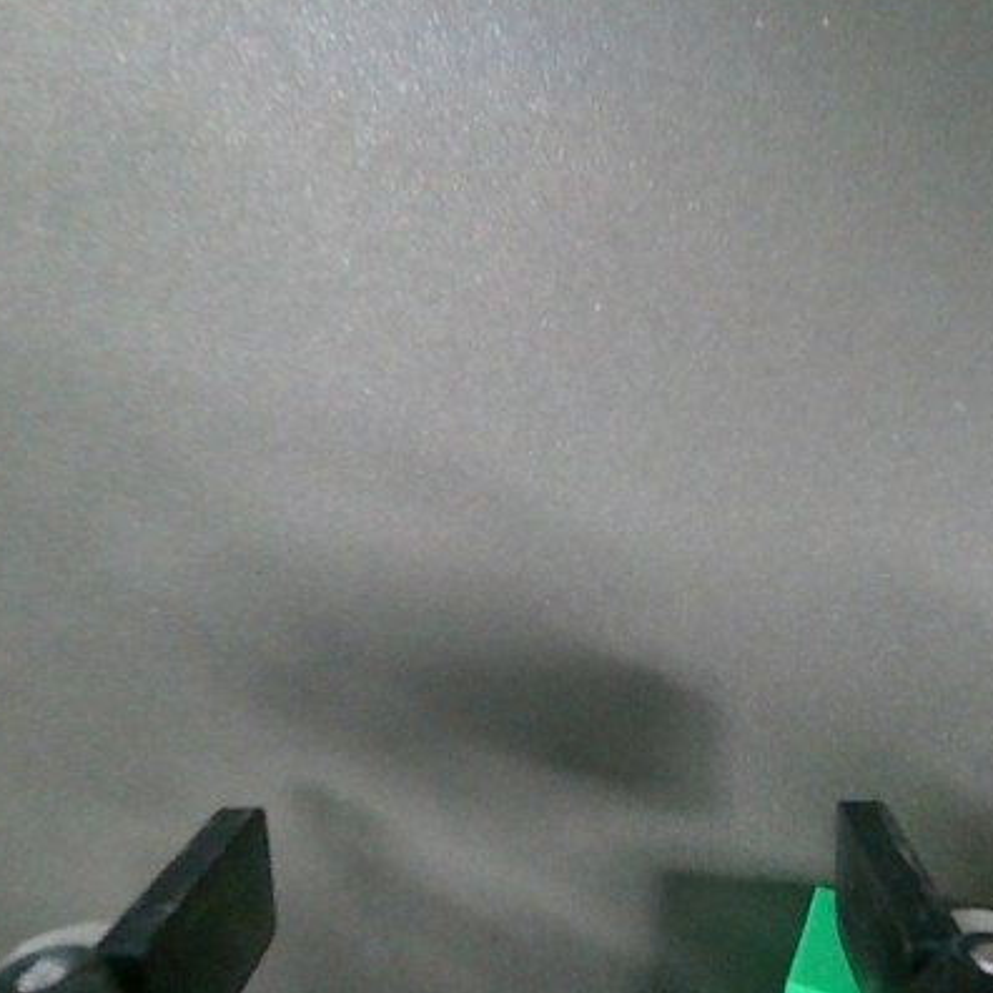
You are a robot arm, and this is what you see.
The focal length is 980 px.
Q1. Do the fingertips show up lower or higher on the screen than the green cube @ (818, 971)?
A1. The fingertips are higher in the picture.

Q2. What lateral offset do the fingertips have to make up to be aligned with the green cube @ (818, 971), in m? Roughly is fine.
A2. Probably 0.04 m to the right.

